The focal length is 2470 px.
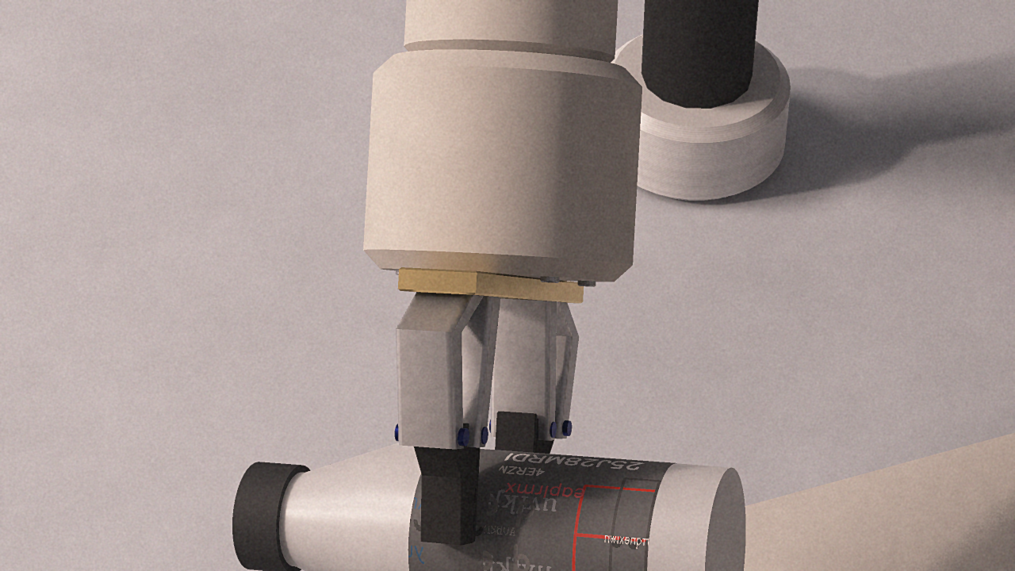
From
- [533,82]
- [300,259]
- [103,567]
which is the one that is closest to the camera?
[533,82]

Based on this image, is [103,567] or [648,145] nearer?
[103,567]

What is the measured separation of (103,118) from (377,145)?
320 millimetres

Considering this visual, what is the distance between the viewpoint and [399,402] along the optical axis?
62.0cm

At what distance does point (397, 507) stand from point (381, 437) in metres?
0.176

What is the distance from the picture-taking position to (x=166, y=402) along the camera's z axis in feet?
2.750

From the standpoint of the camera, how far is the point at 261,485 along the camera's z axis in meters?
0.674

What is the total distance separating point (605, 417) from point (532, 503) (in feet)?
0.637

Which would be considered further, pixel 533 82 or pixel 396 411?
pixel 396 411

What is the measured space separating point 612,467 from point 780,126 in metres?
0.291

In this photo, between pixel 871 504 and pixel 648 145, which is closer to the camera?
pixel 871 504

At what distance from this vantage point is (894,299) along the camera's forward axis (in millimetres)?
875

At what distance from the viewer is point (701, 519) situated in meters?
0.627

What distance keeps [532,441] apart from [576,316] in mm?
185

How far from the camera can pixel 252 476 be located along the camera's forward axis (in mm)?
678

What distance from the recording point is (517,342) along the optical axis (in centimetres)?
68.9

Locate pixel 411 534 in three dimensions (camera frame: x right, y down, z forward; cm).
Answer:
(-2.5, 6.5, 64.8)

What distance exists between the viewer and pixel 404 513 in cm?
65.0

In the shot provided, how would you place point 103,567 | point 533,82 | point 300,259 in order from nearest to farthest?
1. point 533,82
2. point 103,567
3. point 300,259

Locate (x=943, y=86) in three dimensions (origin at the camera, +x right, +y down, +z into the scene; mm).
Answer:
(170, -78, 963)

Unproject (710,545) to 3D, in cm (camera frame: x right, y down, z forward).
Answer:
(5.1, 6.6, 62.8)

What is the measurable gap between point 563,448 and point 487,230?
20.4 centimetres

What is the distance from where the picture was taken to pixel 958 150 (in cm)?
93.5
